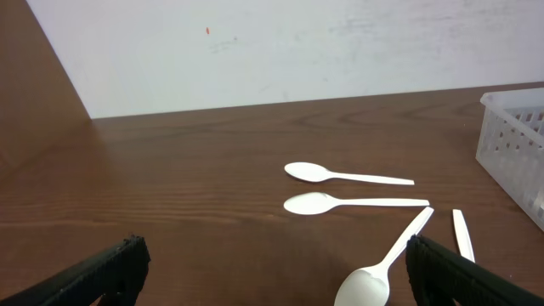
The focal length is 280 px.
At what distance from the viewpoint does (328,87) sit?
0.575m

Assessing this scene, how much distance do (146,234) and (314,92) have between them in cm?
41.5

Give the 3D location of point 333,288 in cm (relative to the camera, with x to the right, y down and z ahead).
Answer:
(5.4, 12.3, 25.0)

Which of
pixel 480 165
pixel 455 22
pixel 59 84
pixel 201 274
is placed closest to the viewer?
pixel 201 274

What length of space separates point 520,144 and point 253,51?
0.440 meters

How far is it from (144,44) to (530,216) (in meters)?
0.663

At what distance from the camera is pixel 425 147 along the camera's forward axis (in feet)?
1.349

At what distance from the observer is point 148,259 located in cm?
10.0

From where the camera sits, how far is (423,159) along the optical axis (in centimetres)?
38.9

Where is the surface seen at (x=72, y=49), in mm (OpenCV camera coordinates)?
(-428, -221, 580)

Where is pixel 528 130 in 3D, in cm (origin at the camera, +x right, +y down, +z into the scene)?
(24.7, -2.2, 26.5)

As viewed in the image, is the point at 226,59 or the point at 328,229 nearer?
the point at 328,229

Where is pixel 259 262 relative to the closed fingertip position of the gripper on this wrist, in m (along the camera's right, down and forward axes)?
(-0.014, 0.078, 0.187)

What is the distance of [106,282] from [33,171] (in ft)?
1.890

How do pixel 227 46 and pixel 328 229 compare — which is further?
pixel 227 46

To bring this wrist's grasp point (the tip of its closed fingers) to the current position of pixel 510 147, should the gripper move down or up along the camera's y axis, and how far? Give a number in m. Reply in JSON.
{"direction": "up", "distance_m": 0.040}

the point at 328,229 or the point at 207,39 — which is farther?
the point at 207,39

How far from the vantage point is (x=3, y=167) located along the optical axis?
492 millimetres

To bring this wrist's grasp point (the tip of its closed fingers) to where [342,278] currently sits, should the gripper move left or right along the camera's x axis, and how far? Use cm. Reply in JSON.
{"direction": "right", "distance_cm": 6.5}

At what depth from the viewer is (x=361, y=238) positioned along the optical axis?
291mm

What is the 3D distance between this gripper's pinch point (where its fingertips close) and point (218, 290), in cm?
20.0

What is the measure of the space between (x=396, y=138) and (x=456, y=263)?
402 millimetres

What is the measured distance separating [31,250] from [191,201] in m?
0.197

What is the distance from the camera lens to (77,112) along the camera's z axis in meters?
0.641

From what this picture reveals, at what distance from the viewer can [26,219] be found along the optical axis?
0.386m

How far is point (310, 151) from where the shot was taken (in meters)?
0.437

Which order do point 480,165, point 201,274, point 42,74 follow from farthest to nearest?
point 42,74, point 480,165, point 201,274
